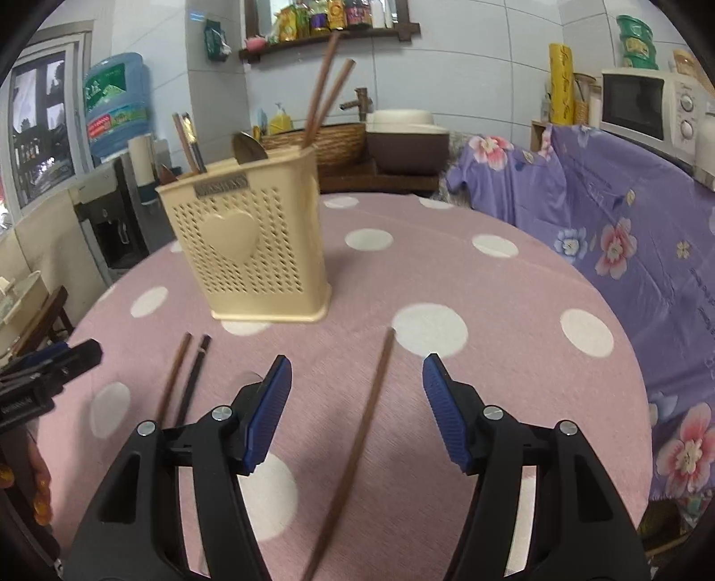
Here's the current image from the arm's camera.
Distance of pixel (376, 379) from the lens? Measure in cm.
around 20.5 cm
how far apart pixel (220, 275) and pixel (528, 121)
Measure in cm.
around 131.3 cm
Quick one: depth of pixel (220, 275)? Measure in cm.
around 24.5 cm
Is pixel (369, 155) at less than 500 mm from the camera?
no
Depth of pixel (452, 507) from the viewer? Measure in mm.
around 118 mm
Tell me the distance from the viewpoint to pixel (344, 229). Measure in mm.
around 439 mm
